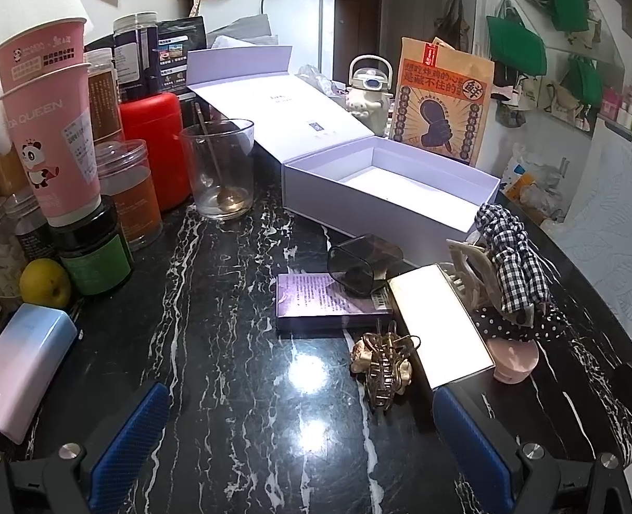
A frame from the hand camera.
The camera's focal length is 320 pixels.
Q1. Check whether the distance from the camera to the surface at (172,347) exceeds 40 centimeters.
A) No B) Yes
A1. A

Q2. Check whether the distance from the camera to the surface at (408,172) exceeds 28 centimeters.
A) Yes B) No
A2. A

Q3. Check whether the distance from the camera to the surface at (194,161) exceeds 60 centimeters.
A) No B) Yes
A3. A

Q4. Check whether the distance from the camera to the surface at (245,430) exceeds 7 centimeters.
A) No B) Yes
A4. B

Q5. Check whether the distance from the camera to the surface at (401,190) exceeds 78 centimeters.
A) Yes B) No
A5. B

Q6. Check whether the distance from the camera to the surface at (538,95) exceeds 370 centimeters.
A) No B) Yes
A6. A

